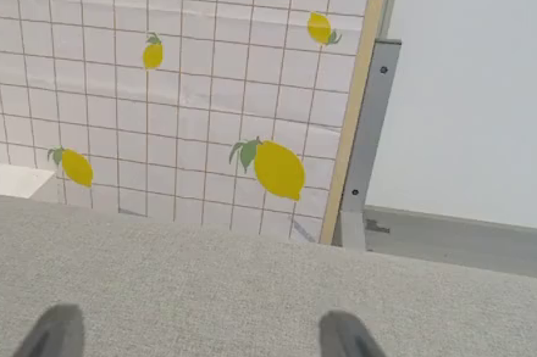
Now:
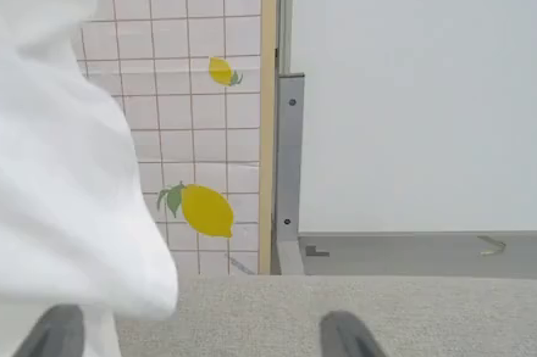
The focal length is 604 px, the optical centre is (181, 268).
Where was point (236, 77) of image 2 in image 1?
[334, 36]
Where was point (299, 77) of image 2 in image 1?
[396, 44]
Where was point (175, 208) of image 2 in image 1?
[247, 164]
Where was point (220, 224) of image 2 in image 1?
[290, 186]
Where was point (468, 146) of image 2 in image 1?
out of view
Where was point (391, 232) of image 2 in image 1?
[458, 218]
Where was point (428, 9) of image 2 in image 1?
out of view
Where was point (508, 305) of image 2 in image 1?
out of view
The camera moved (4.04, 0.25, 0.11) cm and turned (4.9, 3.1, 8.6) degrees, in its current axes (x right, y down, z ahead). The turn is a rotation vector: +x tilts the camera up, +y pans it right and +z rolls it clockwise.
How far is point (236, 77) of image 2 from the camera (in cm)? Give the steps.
Same point in image 1: (334, 36)
Lens distortion: small
Corrected for the turn = (334, 36) rotated by (-4.9, -3.1, -8.6) degrees = (265, 79)
Shift in x = 265 - 236 = 29 px
Pixels from centre = 265 - 181 = 84 px
Depth = (focal length × move right - pixels from centre × move ahead) / shift = (604 × 4.04 - 84 × 0.11) / 29 = (2440.16 - 9.24) / 29 = 2430.92 / 29 = 83.8 cm
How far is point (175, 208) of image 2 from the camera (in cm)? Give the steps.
Same point in image 1: (247, 164)
Lens distortion: small
Corrected for the turn = (247, 164) rotated by (-4.9, -3.1, -8.6) degrees = (201, 211)
Shift in x = 201 - 175 = 26 px
Pixels from centre = 201 - 181 = 20 px
Depth = (focal length × move right - pixels from centre × move ahead) / shift = (604 × 4.04 - 20 × 0.11) / 26 = (2440.16 - 2.2) / 26 = 2437.96 / 26 = 93.8 cm
